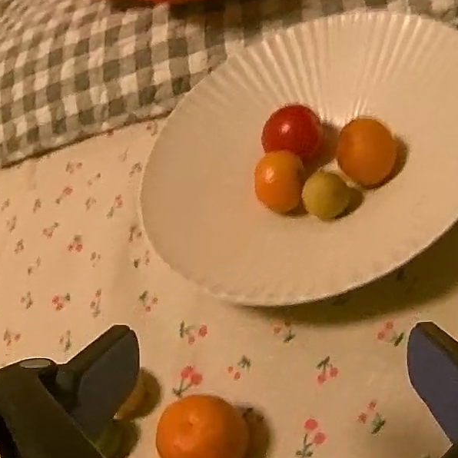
The small orange fruit seen at [365, 142] vs the yellow-green fruit seen at [326, 194]: smaller in real life is the yellow-green fruit.
Shifting the white plate seen at [412, 73] onto where the red tomato seen at [293, 128] is means going, along the camera's axes, 7 cm left, 3 cm down and 0 cm forward.
With respect to the small orange fruit seen at [365, 142], the red tomato seen at [293, 128] is positioned to the left in the frame.
direction to move the yellow-green fruit seen at [326, 194] to reach the white plate seen at [412, 73], left or right: right
Looking at the image, the white plate seen at [412, 73] is positioned relative to the small orange fruit seen at [365, 142] in this vertical direction: up.
